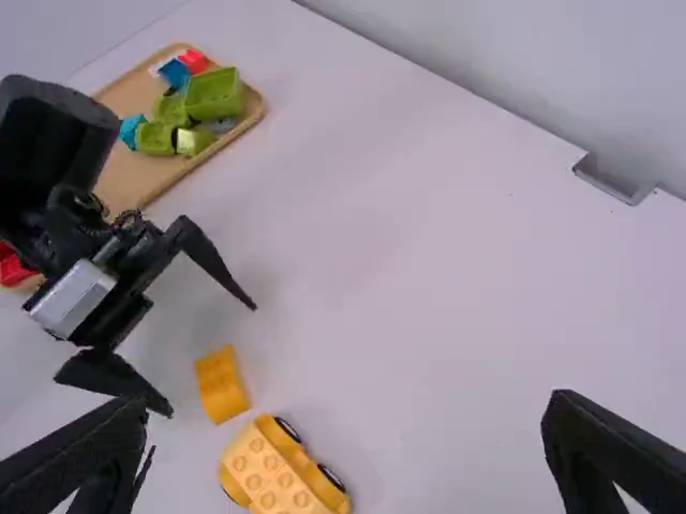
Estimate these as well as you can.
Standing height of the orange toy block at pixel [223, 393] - 1 inch
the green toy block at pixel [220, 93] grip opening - 3 inches
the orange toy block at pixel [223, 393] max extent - 2 inches
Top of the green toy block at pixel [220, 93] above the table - 2 inches
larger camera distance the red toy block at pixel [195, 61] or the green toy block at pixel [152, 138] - the red toy block
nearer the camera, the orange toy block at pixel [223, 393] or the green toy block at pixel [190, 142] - the orange toy block
